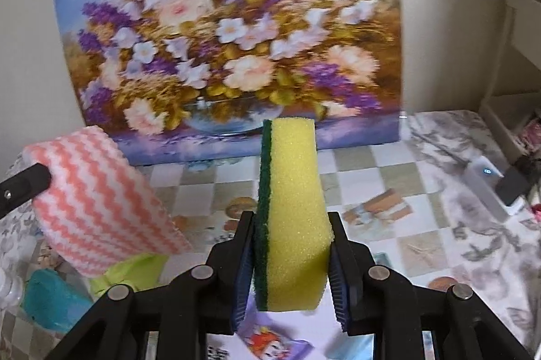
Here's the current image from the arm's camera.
The yellow sponge sits 0.099 m from the camera.
Looking through the camera, the purple packet is about 0.238 m away.
Width-wise, the yellow sponge comes in at 0.027 m.
